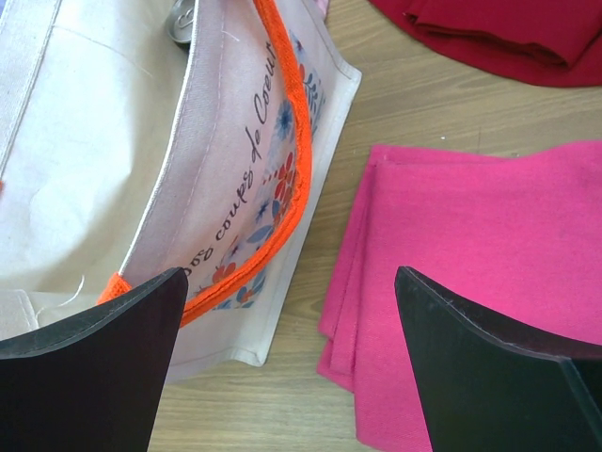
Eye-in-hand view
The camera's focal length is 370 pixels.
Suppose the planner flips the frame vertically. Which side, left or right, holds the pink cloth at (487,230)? Right
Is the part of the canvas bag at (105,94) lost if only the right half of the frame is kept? Yes
